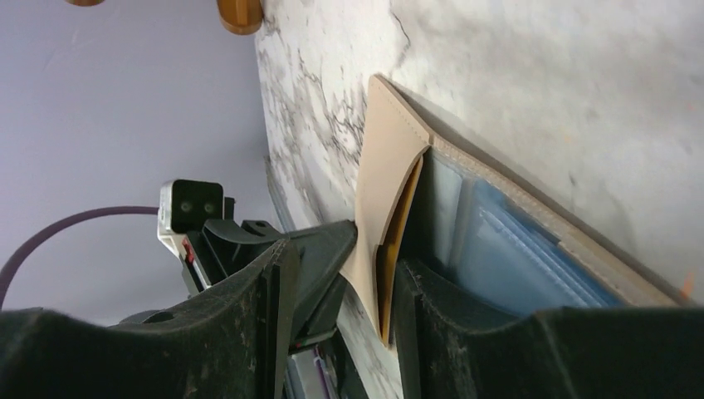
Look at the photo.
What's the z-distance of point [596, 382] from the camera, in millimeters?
29 mm.
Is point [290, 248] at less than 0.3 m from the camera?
Yes.
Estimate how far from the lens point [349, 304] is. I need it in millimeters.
265 mm.
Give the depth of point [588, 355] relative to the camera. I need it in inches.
1.2 in.
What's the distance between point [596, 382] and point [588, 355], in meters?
0.002 m.
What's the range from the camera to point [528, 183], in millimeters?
81 mm.
